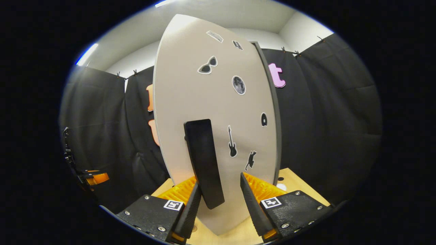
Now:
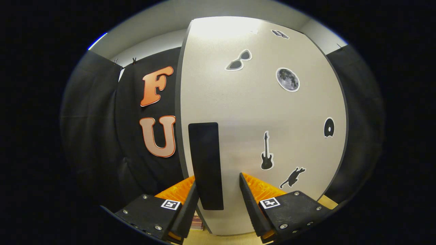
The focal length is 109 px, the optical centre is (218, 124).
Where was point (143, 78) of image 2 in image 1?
[147, 88]
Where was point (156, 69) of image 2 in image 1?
hidden
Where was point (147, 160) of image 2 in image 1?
[156, 154]
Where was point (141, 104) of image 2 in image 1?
[148, 110]
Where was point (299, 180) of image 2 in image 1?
[239, 154]
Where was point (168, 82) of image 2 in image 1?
hidden
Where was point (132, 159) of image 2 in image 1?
[144, 153]
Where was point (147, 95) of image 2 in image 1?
[152, 102]
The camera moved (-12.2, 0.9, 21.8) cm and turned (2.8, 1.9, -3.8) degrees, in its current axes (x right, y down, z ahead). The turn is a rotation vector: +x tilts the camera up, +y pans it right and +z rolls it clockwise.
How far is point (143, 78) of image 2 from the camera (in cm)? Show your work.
Same point in image 1: (147, 88)
Lens distortion: too large to triangulate
Depth: about 66.0 cm
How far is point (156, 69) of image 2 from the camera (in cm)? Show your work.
Same point in image 1: hidden, so can't triangulate
Depth: about 66.9 cm
